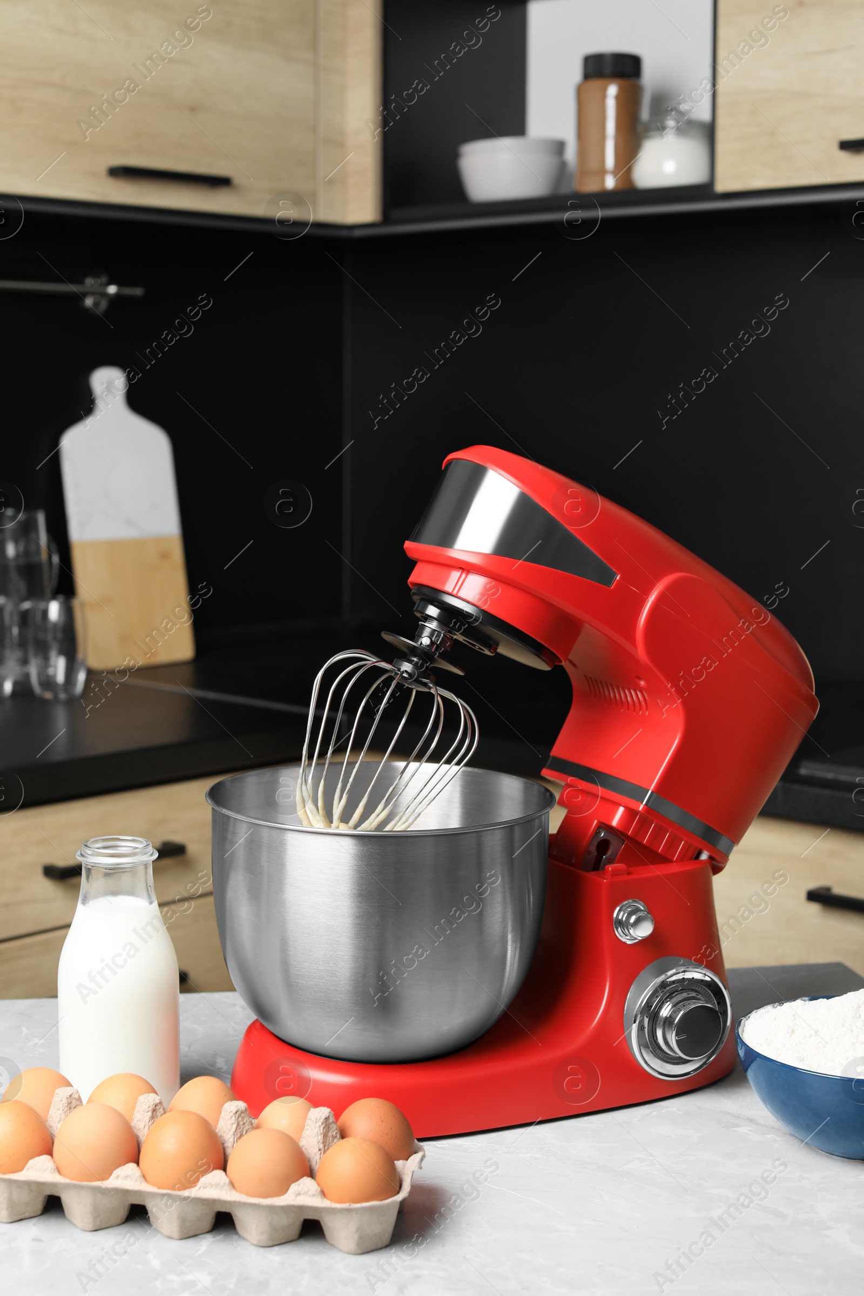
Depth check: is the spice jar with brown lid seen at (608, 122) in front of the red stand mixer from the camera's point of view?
No
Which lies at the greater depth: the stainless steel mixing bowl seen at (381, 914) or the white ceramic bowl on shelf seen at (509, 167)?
The white ceramic bowl on shelf
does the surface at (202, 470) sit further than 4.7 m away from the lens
No
